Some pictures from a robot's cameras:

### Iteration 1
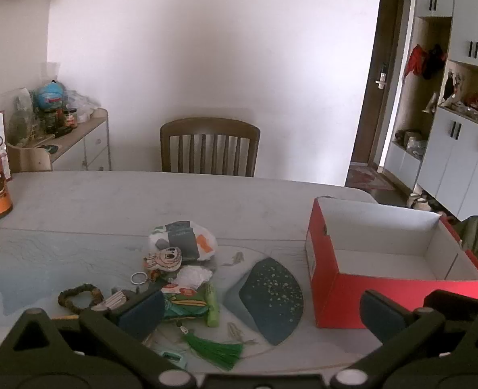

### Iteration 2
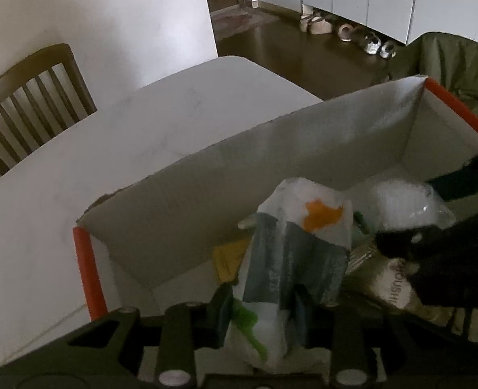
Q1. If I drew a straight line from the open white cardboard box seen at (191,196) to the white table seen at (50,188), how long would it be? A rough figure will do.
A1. 261 mm

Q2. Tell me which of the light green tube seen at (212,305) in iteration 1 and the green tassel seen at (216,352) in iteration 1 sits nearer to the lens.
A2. The green tassel

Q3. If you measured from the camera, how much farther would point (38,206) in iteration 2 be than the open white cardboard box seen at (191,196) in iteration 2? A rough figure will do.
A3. 132 mm

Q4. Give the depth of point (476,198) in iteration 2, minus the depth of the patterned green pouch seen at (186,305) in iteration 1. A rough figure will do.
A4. -180 mm

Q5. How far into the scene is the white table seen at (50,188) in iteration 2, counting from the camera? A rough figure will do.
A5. 335 mm

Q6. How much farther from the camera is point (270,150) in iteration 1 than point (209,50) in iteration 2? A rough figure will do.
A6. 323 mm

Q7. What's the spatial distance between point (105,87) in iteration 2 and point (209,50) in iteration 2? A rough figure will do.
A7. 457 mm

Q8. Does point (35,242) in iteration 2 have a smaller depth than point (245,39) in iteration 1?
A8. Yes

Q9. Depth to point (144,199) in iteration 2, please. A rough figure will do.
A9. 172 mm

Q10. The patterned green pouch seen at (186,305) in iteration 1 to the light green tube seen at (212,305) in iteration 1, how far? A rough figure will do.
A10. 42 mm

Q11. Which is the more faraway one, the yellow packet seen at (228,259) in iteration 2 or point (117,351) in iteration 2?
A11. The yellow packet seen at (228,259) in iteration 2

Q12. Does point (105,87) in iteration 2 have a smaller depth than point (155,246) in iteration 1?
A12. No

